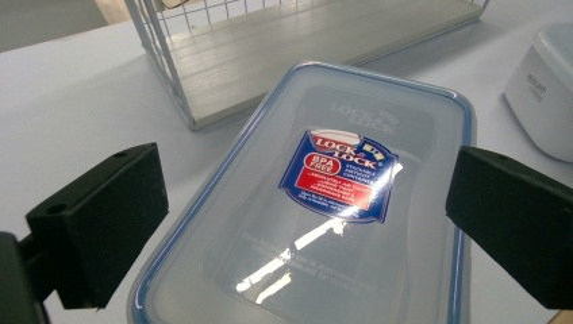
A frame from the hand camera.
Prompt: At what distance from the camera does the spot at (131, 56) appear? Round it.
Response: Approximately 34cm.

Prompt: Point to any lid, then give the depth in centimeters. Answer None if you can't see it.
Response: (338, 196), 14cm

